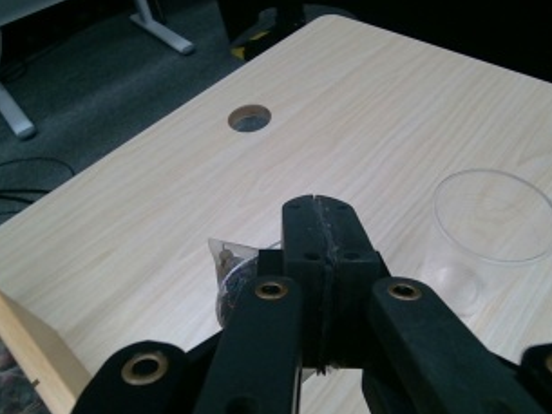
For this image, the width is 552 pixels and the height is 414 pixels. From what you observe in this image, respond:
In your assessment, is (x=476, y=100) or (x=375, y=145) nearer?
(x=375, y=145)

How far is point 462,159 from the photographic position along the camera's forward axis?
38.2 centimetres

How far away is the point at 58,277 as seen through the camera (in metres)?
0.34

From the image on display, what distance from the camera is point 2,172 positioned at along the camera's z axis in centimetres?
148.6

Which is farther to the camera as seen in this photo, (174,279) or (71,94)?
(71,94)

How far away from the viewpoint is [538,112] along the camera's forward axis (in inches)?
16.31

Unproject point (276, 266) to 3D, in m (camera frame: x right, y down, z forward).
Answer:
(0.000, 0.014, 0.092)

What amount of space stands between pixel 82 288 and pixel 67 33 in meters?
2.31

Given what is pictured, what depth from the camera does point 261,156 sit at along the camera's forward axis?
1.352 feet

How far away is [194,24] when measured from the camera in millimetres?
2078

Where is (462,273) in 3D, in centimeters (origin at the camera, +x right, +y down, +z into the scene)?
(11.3, 4.1, 23.6)

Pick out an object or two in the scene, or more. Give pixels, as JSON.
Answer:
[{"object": "small clear sachet", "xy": [232, 268]}]

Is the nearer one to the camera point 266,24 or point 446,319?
point 446,319

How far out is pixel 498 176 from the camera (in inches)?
9.67

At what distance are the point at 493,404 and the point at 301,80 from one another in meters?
0.48

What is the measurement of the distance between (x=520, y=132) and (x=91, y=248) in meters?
0.44

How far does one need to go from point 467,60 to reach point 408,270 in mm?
319

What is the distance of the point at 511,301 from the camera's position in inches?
11.36
